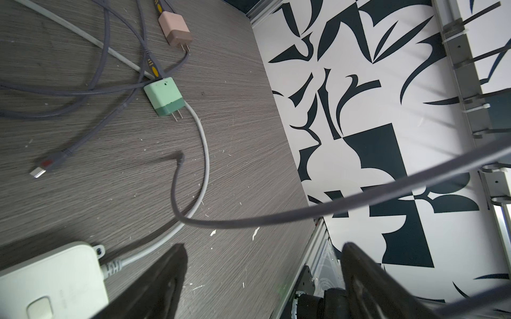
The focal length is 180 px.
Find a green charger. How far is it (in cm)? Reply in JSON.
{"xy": [162, 91], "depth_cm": 26.3}
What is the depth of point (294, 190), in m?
0.579
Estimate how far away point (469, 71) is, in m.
0.390
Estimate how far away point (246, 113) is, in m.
0.468
